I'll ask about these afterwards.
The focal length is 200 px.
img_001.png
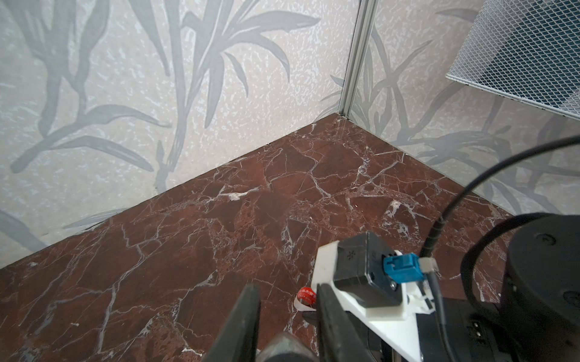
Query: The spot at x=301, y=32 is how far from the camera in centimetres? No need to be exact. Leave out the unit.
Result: 48
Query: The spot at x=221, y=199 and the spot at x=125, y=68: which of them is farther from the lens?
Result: spot at x=221, y=199
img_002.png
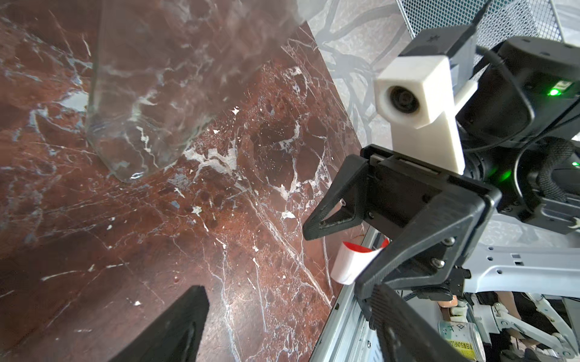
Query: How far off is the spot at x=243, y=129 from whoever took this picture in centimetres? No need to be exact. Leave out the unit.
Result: 29
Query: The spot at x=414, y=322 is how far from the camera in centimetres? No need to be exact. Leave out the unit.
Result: 7
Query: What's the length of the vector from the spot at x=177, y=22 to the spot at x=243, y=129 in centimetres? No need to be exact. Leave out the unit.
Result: 15
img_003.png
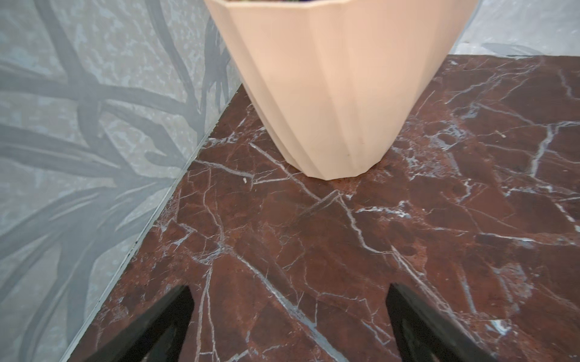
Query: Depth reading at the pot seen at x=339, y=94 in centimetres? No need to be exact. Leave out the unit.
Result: 13
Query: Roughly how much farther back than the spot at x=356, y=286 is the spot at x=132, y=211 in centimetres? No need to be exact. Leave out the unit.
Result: 11
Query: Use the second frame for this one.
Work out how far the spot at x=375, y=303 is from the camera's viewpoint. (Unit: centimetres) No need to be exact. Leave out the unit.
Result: 9
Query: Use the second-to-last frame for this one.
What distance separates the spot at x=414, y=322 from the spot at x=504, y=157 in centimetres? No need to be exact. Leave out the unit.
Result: 20
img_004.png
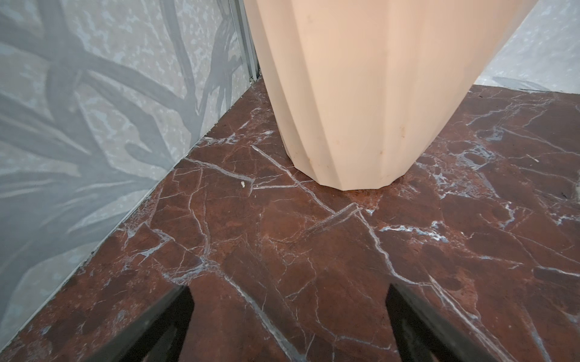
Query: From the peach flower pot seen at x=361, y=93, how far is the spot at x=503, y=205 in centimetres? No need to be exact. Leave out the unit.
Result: 19
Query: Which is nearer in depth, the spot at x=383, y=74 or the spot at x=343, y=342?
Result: spot at x=383, y=74
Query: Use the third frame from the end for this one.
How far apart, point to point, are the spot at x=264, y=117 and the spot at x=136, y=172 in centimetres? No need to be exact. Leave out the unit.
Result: 20
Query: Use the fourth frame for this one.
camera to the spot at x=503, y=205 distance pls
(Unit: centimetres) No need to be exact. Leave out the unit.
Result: 19
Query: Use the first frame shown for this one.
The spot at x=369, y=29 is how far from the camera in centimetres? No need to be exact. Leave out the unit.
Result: 57
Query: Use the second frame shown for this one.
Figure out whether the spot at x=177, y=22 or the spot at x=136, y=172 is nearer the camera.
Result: spot at x=136, y=172
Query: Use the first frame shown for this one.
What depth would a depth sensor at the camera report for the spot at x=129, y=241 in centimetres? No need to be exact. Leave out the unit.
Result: 36
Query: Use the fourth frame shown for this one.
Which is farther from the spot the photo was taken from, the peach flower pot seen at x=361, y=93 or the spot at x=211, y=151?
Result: spot at x=211, y=151
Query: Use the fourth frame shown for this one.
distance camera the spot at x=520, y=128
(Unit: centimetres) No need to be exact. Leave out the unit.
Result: 26
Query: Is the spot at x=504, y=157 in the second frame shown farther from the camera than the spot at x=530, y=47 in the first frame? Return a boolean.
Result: false
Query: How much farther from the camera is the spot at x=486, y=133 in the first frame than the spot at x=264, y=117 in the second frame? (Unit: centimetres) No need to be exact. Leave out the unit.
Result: 15
